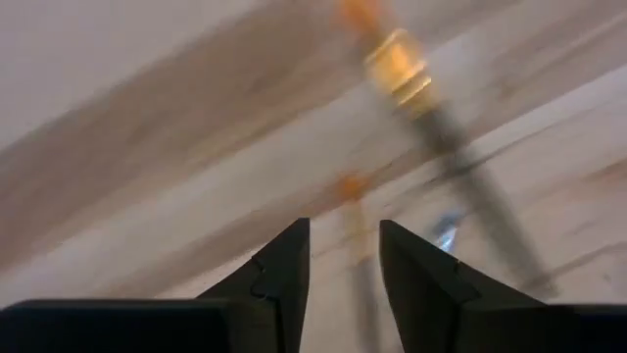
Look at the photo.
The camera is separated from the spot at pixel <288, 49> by 12.4 centimeters.
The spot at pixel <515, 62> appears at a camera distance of 13.6 centimeters.
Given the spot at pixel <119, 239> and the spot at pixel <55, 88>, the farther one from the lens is the spot at pixel <119, 239>.
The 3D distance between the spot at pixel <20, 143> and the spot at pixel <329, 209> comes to 12.8 centimeters.
